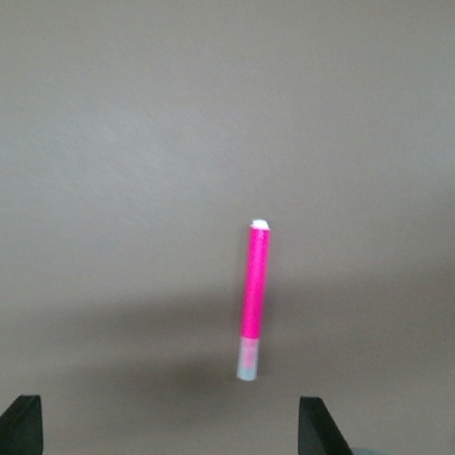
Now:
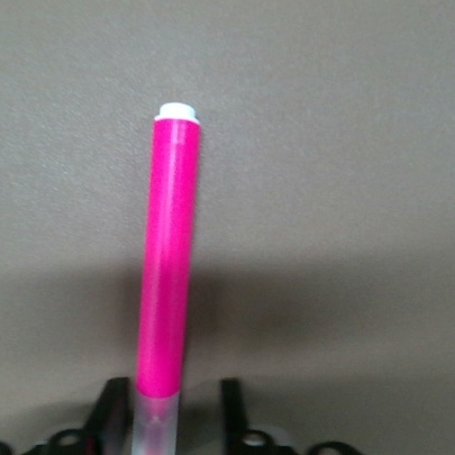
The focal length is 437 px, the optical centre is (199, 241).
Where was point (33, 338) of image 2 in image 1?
[198, 315]
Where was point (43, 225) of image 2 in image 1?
[204, 268]
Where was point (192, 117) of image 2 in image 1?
[267, 227]
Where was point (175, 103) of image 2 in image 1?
[259, 220]
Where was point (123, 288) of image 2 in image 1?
[236, 294]
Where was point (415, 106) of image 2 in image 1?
[352, 220]
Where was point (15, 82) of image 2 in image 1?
[195, 210]
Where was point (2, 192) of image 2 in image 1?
[188, 255]
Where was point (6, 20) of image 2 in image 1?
[192, 186]
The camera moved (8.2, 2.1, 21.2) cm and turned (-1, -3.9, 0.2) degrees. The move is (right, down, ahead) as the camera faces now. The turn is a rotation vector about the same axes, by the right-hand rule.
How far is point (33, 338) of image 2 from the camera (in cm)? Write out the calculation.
In image 1: (198, 315)
Lens distortion: small
Corrected for the turn = (198, 315) rotated by (1, 3.9, -0.2) degrees = (228, 307)
Disparity in x = 228 - 33 = 195 px
Pixels from centre = 228 - 199 = 29 px
Depth = (focal length · move right - pixels from centre · move ahead) / disparity = (437 · 8.2 - 29 · 21.2) / 195 = (3583.4 - 614.8) / 195 = 2968.6 / 195 = 15.2 cm
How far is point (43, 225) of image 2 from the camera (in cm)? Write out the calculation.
In image 1: (204, 268)
Lens distortion: small
Corrected for the turn = (204, 268) rotated by (1, 3.9, -0.2) degrees = (234, 260)
Disparity in x = 234 - 43 = 191 px
Pixels from centre = 234 - 199 = 35 px
Depth = (focal length · move right - pixels from centre · move ahead) / disparity = (437 · 8.2 - 35 · 21.2) / 191 = (3583.4 - 742) / 191 = 2841.4 / 191 = 14.9 cm
